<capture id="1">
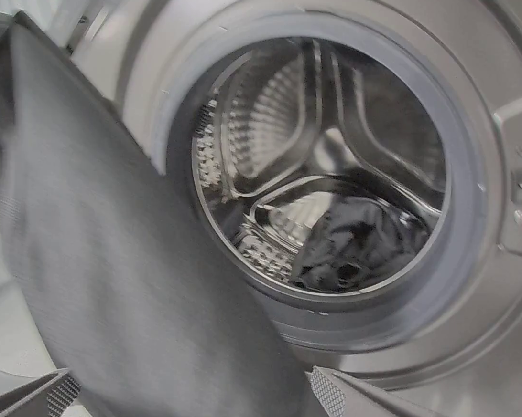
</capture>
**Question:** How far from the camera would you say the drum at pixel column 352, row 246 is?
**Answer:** 36.3cm.

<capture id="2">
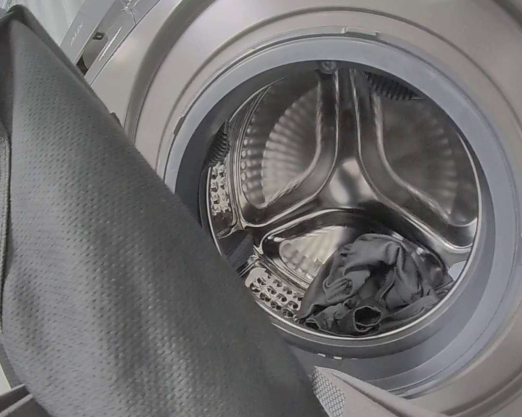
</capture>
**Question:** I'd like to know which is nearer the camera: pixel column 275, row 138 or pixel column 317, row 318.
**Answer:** Pixel column 317, row 318.

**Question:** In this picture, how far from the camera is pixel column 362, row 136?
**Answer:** 42.2cm.

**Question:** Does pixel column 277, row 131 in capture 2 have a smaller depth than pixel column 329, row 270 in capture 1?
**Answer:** No.

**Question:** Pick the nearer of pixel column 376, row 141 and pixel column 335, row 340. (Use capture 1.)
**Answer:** Pixel column 335, row 340.

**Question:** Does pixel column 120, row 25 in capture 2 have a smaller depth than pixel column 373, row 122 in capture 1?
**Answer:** Yes.

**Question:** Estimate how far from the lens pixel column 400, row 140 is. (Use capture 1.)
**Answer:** 41.6cm.

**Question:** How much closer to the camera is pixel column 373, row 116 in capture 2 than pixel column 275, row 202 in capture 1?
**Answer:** 16.7cm.

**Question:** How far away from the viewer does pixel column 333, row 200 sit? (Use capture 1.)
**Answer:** 50.9cm.

